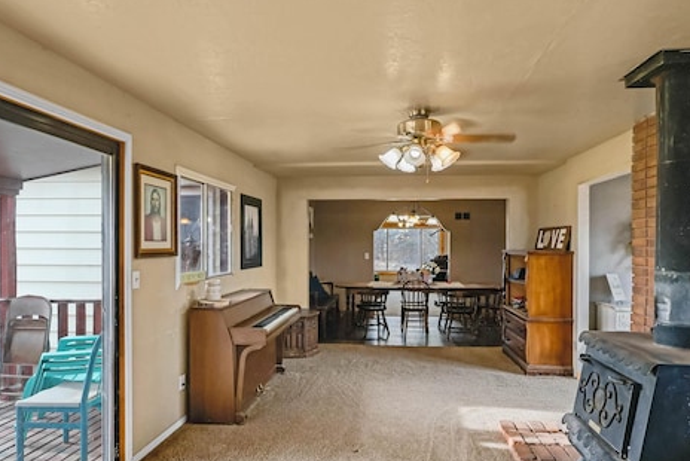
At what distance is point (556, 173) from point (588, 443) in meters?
3.76

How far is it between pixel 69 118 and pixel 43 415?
215 centimetres

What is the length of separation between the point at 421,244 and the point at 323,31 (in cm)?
876

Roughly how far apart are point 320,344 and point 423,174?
2.69 meters

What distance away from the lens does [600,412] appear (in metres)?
2.15

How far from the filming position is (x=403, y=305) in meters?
7.42

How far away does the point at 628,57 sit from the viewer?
2.21m

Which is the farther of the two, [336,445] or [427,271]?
[427,271]

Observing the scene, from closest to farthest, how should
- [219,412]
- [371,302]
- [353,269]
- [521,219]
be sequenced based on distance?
[219,412]
[521,219]
[371,302]
[353,269]

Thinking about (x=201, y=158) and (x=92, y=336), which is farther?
(x=201, y=158)

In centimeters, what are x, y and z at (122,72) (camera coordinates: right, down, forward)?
(-120, -85, 254)

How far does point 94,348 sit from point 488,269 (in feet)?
27.5

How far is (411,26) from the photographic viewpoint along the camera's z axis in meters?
1.94

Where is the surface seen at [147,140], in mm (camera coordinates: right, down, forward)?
(-1324, -601, 3148)

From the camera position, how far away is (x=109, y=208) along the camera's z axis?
2.80 meters

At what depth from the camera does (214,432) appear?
3.34 meters

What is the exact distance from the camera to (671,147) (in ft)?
7.11

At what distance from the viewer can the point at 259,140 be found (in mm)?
4197

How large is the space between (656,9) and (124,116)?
2.80 metres

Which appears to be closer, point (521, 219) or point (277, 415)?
point (277, 415)

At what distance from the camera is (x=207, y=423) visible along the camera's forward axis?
11.5ft

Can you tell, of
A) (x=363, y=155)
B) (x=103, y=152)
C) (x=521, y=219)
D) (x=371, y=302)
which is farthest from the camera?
(x=371, y=302)

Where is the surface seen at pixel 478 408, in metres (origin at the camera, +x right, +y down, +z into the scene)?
(1.13, 1.51, 3.73)
